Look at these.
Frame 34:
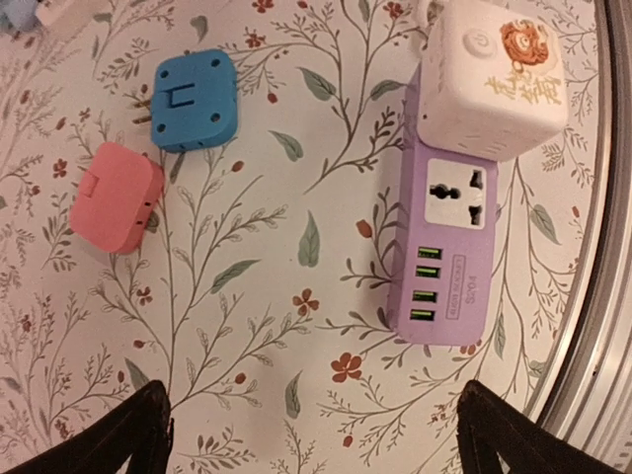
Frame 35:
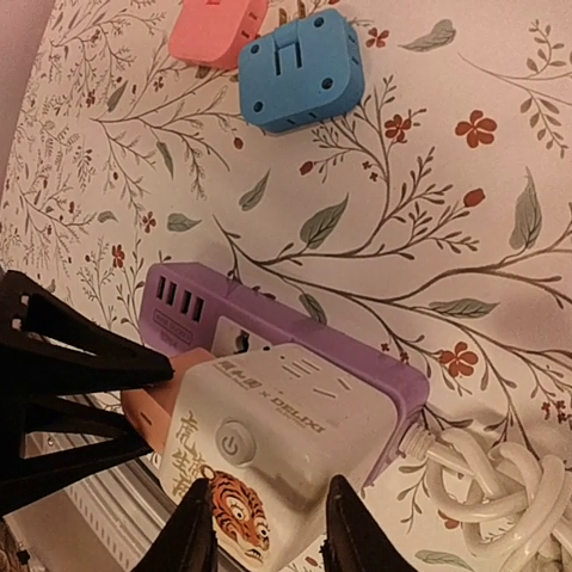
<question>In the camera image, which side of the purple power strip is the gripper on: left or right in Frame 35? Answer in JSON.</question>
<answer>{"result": "right"}</answer>
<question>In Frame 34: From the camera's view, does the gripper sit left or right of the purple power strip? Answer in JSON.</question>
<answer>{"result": "left"}</answer>
